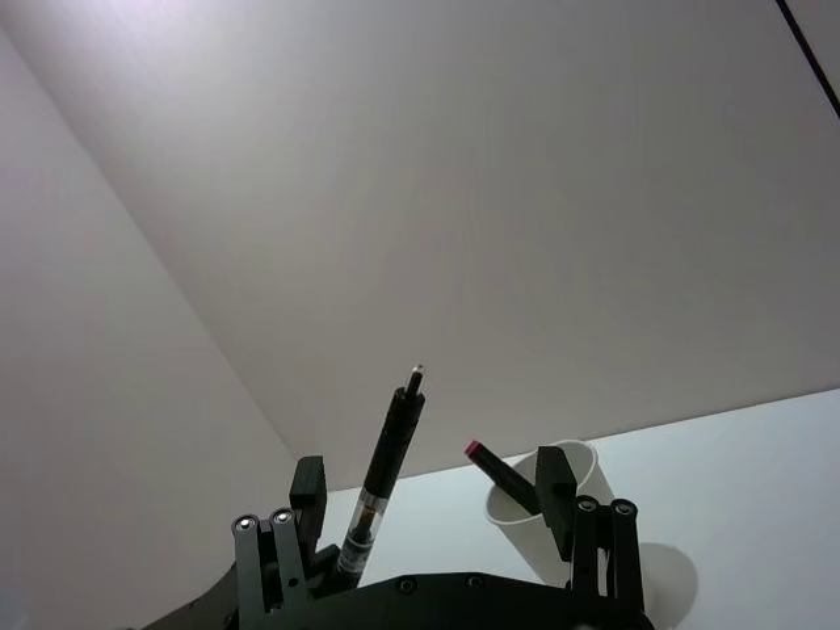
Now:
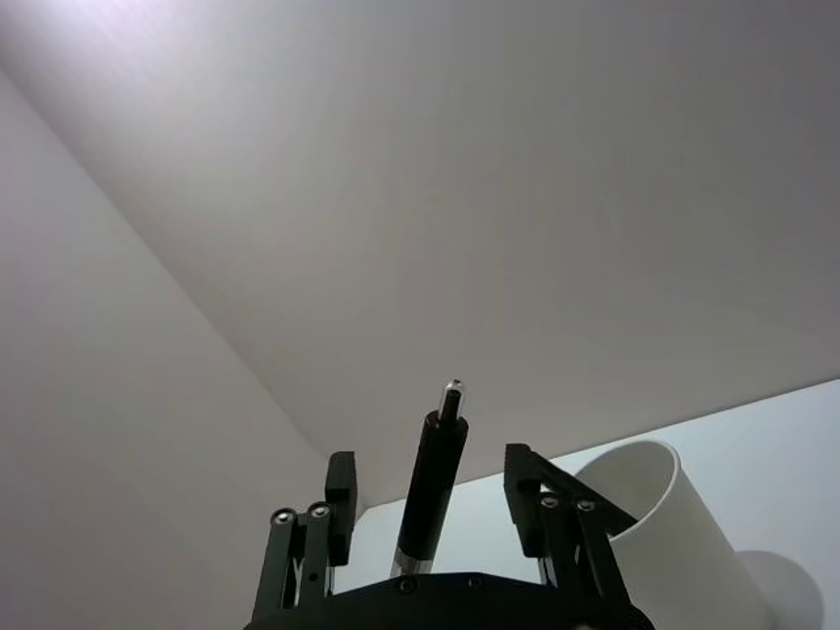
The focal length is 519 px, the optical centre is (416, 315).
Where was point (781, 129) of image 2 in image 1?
[713, 190]
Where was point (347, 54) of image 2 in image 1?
[347, 67]
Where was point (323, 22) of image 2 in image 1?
[328, 35]
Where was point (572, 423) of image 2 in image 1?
[516, 428]
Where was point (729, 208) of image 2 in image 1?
[666, 251]
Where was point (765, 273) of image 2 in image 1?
[691, 311]
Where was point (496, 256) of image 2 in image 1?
[463, 269]
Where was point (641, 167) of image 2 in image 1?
[597, 206]
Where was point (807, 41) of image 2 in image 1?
[738, 122]
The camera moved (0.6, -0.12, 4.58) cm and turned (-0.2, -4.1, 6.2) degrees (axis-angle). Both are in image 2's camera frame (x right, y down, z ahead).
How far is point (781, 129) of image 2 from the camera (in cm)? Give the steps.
Same point in image 1: (713, 190)
Lens distortion: small
With the camera's turn undone = (713, 190) rotated by (0.2, 4.1, -6.2) degrees = (748, 148)
Parallax in x = 748 − 781 = -33 px
Pixels from centre = 748 − 416 = 332 px
Depth = (focal length × move right − pixels from centre × move ahead) / parallax = (519 × 0.6 − 332 × 4.58) / (-33) = (311.4 − 1520.56) / (-33) = -1209.16 / (-33) = 36.6 cm
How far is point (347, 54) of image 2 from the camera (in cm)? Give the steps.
Same point in image 1: (347, 67)
Lens distortion: small
With the camera's turn undone = (347, 67) rotated by (0.2, 4.1, -6.2) degrees = (358, 74)
Parallax in y = 74 − 54 = 20 px
Pixels from centre = 74 − 315 = -241 px
Depth = (focal length × move down − pixels from centre × move ahead) / parallax = (519 × (-0.12) − (-241) × 4.58) / 20 = (-62.28 − (-1103.78)) / 20 = 1041.5 / 20 = 52.1 cm
